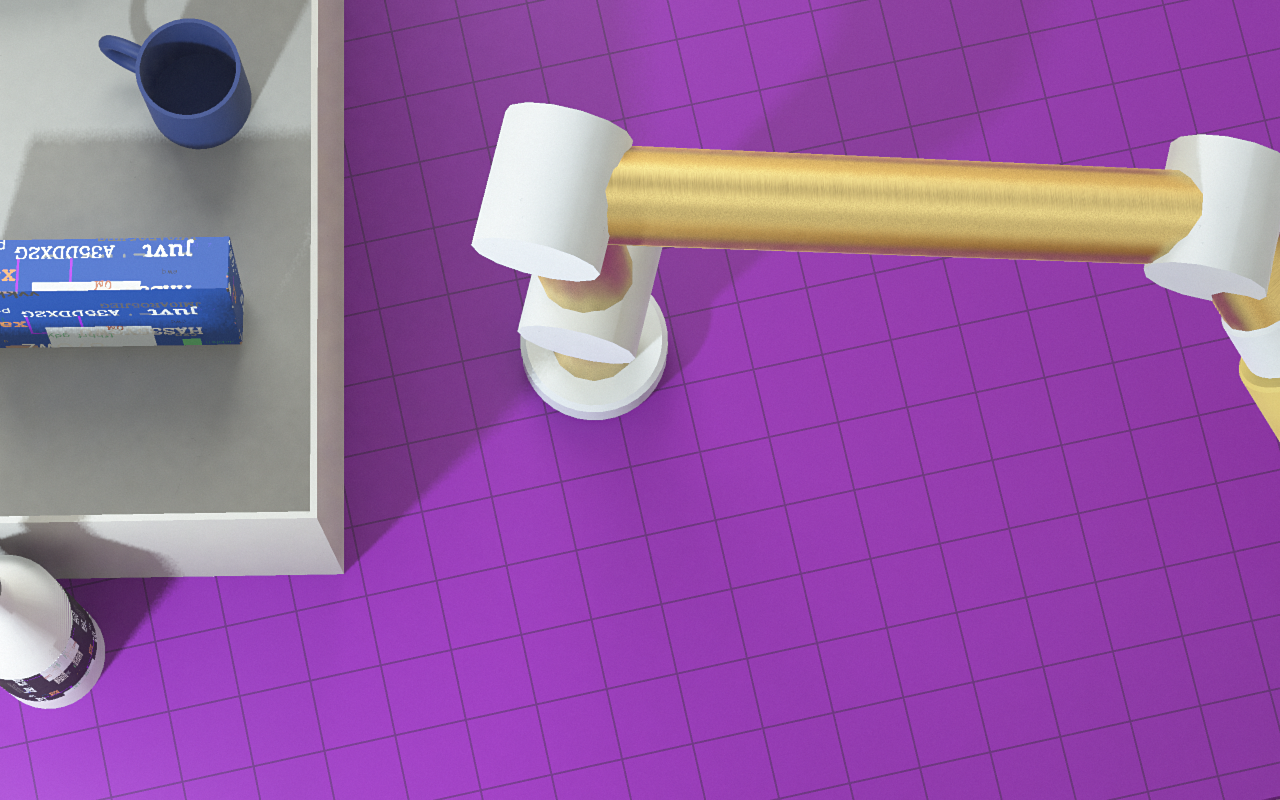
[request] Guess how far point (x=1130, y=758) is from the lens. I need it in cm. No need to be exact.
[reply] 247 centimetres.
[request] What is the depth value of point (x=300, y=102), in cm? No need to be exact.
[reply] 256 centimetres.
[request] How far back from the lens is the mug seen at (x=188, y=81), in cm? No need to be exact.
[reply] 256 centimetres.
